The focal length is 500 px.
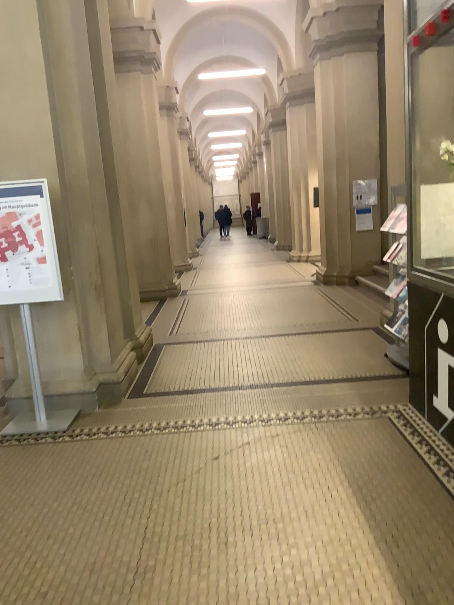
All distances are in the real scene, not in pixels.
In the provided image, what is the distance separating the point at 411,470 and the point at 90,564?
1.75 metres

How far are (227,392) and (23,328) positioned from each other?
5.61 feet

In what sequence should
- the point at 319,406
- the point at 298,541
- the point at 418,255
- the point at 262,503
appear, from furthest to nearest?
the point at 319,406 → the point at 418,255 → the point at 262,503 → the point at 298,541

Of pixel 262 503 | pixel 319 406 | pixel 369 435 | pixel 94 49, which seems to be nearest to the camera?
pixel 262 503

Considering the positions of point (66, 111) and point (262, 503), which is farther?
point (66, 111)

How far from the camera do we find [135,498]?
8.93 ft

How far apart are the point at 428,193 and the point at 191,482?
252cm

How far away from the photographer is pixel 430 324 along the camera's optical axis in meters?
3.21

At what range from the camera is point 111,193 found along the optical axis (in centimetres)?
435

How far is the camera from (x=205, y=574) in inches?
83.6

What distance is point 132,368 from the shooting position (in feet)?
15.1

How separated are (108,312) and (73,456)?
1.42 metres

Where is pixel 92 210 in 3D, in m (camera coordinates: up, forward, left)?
(0.70, 4.09, 1.09)

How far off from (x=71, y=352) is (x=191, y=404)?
1.07 metres

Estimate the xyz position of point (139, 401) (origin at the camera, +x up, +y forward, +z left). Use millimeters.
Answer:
(-883, 4176, 720)

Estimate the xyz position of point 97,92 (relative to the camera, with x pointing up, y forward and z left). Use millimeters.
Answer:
(1713, 4215, 1085)

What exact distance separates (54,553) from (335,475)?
1498 millimetres

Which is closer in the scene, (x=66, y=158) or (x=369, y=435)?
(x=369, y=435)

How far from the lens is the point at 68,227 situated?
3.94 meters

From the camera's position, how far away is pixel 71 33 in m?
3.96

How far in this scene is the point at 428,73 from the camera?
4203 mm

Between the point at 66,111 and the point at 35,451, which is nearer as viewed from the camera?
the point at 35,451

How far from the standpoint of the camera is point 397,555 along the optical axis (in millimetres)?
2133
